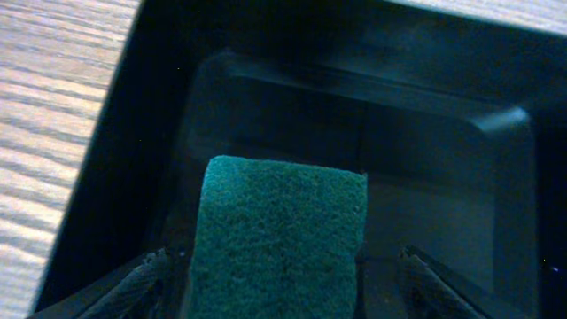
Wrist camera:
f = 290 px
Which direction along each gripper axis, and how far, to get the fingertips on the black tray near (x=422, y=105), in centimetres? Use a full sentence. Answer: Move 6.9 cm to the right, 3.4 cm up and 6.9 cm forward.
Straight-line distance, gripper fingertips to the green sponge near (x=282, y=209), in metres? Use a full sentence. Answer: The green sponge near (x=282, y=209) sits 0.019 m from the gripper's fingertips.
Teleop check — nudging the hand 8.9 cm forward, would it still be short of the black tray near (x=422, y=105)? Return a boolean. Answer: False
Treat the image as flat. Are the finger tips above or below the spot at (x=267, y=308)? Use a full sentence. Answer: In the image, the finger tips are above the spot at (x=267, y=308).
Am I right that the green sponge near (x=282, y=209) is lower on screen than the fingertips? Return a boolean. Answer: False.
